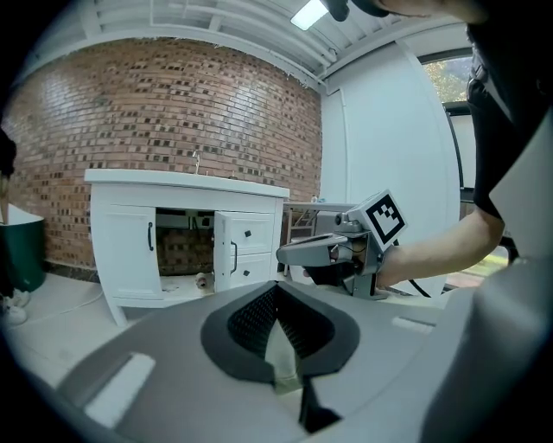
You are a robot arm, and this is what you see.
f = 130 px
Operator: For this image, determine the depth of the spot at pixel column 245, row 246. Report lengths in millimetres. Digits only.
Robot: 664
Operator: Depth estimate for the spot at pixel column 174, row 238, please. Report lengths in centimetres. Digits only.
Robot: 83.4
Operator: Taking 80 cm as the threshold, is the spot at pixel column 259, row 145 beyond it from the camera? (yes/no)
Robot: Yes
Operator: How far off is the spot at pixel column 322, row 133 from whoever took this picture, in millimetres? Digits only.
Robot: 1522
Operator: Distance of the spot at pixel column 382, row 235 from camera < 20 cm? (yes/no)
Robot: Yes
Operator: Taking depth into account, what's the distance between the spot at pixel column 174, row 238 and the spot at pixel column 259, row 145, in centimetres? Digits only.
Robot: 108.3
